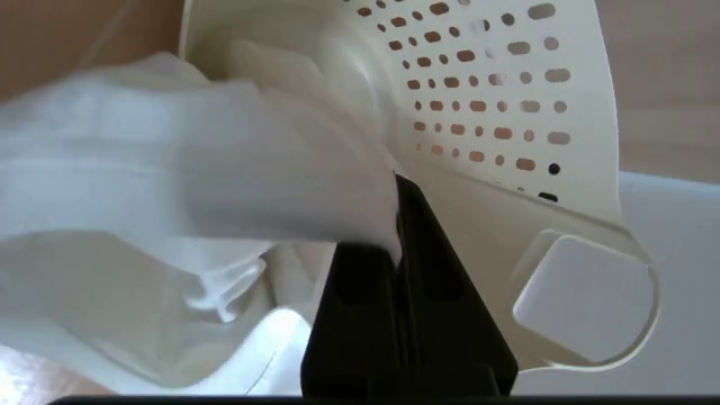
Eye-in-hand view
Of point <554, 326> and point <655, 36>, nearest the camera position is point <655, 36>.
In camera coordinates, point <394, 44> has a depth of 20.2 inches.
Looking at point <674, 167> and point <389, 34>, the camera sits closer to point <389, 34>.
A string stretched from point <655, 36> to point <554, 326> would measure 21.3 inches.
